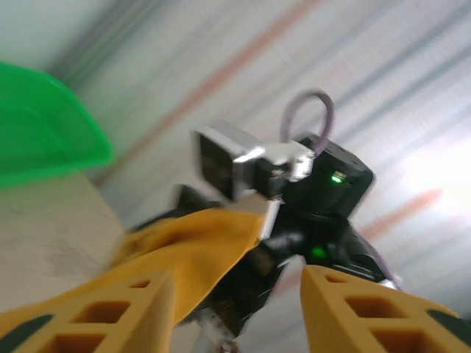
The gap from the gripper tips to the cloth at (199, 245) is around 7.8cm.
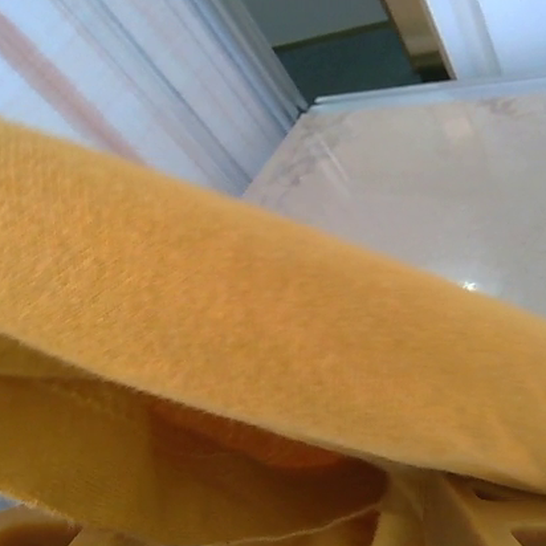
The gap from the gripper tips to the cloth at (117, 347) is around 4.9cm.
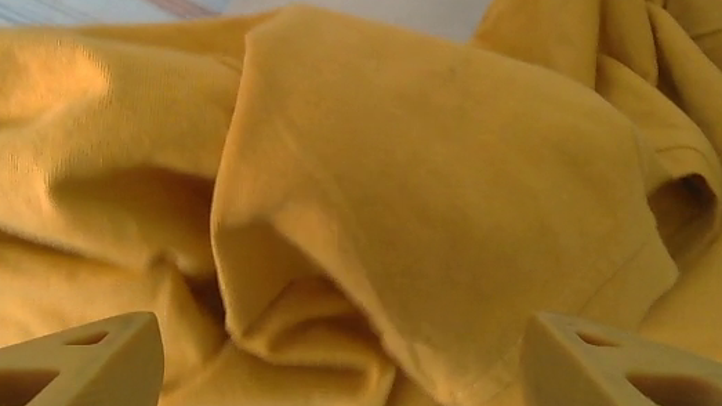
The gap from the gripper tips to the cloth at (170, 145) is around 5.1cm.
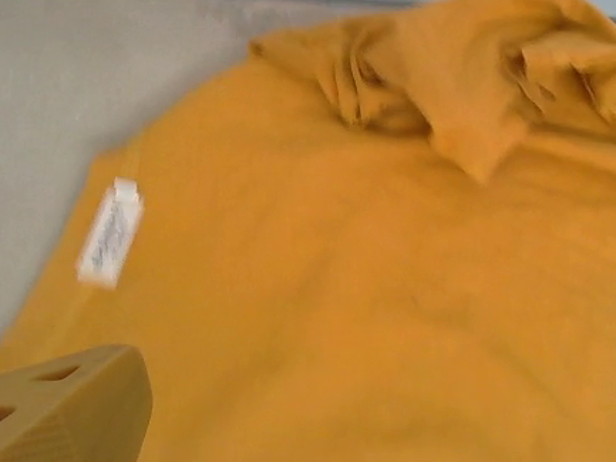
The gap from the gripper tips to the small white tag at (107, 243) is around 21.3cm.
